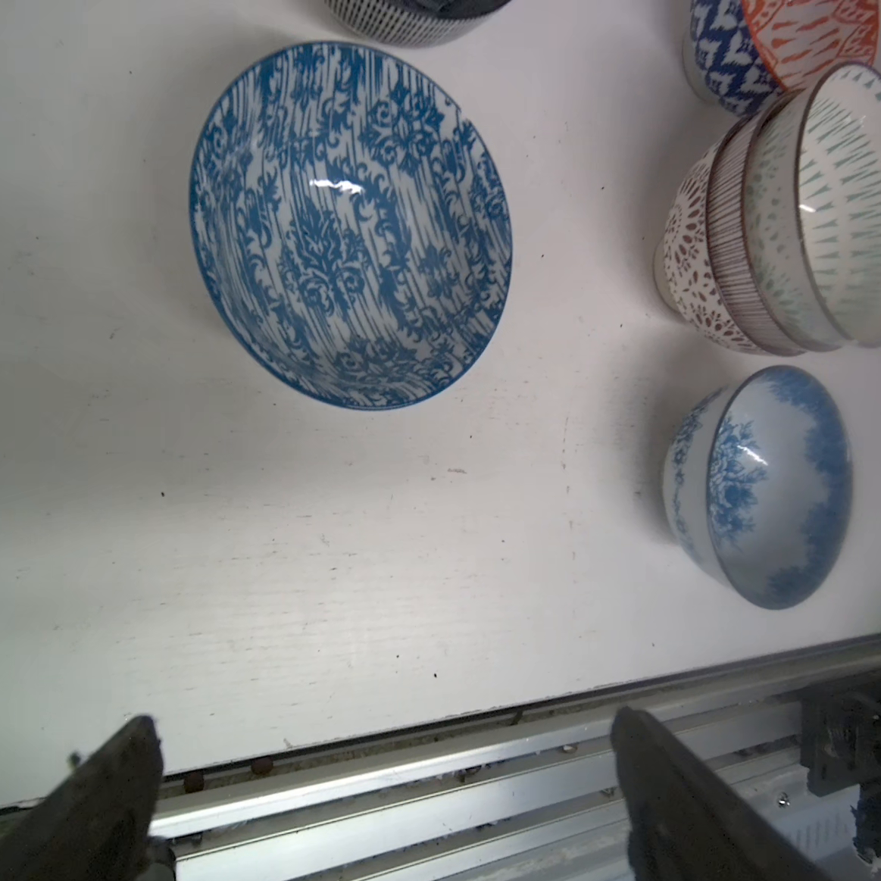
Give me the fingertip distance to the blue floral bowl seen at [350, 210]. Tell me briefly.
=> Approximately 19.4 cm.
Sideways, where's the blue-white floral bowl seen at [759, 462] compared to the fingertips? Tell me briefly.
=> Estimate: 22.3 cm right.
From the tips of the fingers, how far forward along the approach axis is the blue-white floral bowl seen at [759, 462]? Tell me briefly.
=> The blue-white floral bowl seen at [759, 462] is 21.2 cm ahead.
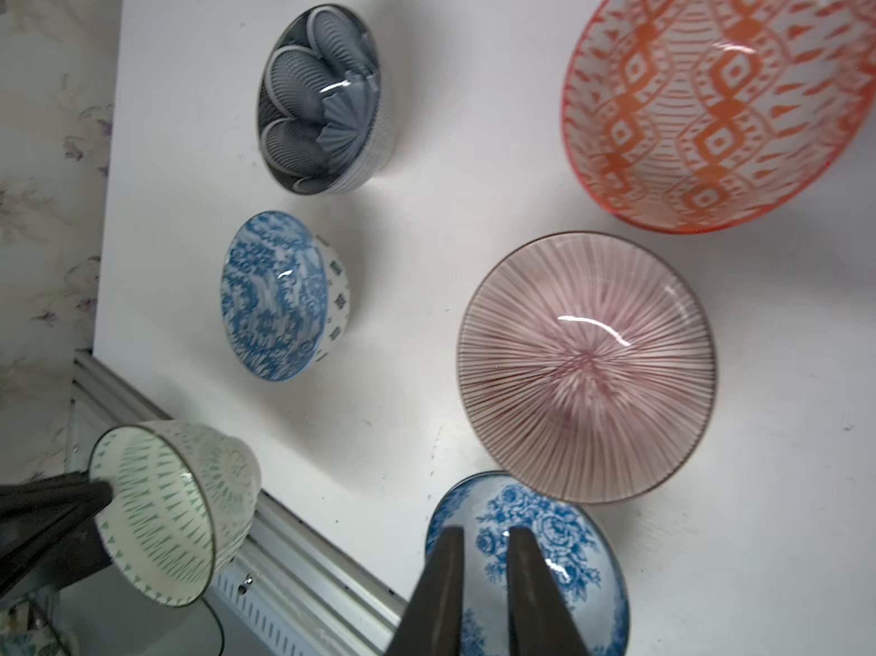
Give me the fingertip distance to the top bowl seen at [718, 99]. Tell me briefly.
=> Approximately 22.7 cm.
Sideways, where's the white patterned bowl seen at [155, 552] compared to the fingertips? Tell me briefly.
=> Estimate: 22.3 cm left.
From the tips of the fingers, how far forward along the approach axis is the white patterned bowl seen at [155, 552]? Tell me briefly.
=> The white patterned bowl seen at [155, 552] is 10.5 cm ahead.
